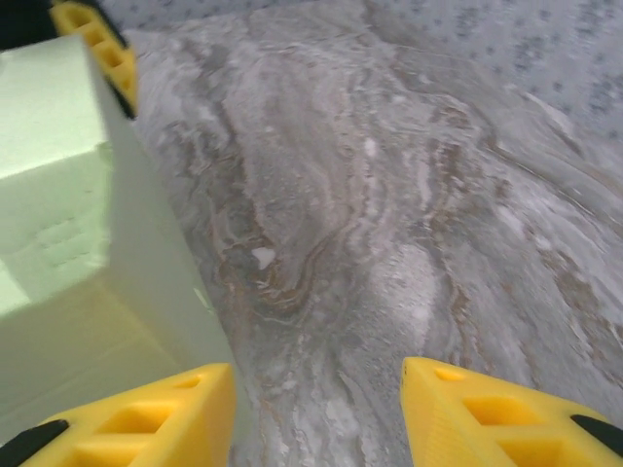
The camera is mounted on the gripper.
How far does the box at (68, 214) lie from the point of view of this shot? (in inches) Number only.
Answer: 4.1
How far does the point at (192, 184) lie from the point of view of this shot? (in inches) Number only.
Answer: 14.3
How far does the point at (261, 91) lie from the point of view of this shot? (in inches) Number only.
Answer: 18.9
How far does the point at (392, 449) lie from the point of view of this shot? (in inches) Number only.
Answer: 8.5
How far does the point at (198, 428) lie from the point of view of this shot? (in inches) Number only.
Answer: 2.7
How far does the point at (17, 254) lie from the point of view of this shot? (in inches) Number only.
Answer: 4.0
